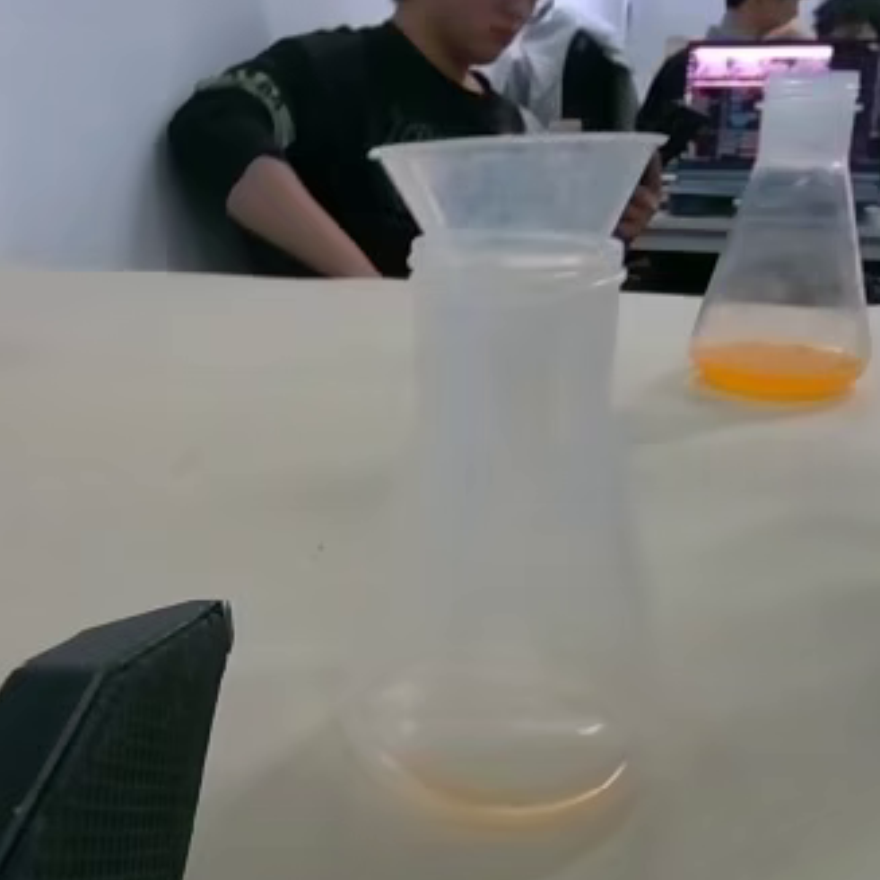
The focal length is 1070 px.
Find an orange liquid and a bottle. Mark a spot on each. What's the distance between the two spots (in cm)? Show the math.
Orange liquid: at (746, 370), depth ≈ 52.3 cm
Bottle: at (784, 329), depth ≈ 50.5 cm
Offset in the image plane ≈ 2.1 cm
Depth offset = 52.3 - 50.5 = 1.8 cm
Total distance = √(offset in the image plane² + depth offset²) = √(2.1² + 1.8²) = 2.8 cm
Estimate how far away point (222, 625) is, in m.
0.103
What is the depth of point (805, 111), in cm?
44.9
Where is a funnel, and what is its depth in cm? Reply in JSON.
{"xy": [544, 197], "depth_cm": 20.3}
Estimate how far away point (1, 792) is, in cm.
6.4
